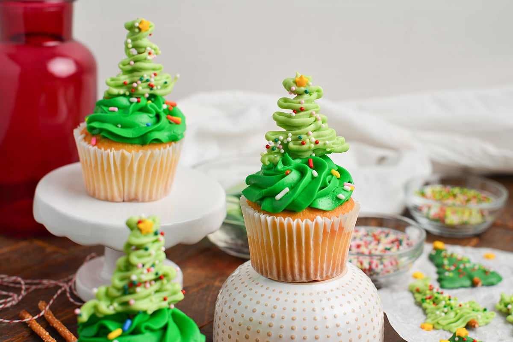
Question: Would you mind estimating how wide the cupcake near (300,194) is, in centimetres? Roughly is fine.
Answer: 7 centimeters.

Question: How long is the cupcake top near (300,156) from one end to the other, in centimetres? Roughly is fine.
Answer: 8 centimeters.

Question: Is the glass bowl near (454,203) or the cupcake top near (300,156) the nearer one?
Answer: The cupcake top.

